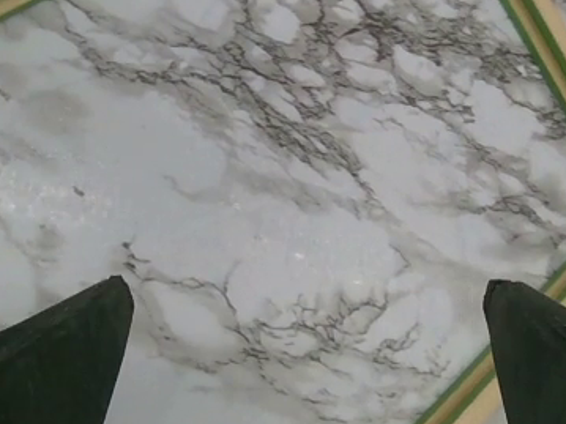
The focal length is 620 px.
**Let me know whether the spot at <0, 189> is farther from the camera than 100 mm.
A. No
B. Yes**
B

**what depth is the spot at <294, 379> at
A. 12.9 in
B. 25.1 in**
A

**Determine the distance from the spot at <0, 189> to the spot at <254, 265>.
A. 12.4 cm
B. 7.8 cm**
A

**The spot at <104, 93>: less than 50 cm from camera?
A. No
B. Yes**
B

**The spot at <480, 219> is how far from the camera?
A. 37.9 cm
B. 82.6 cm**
A

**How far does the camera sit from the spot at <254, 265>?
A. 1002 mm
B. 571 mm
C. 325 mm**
C

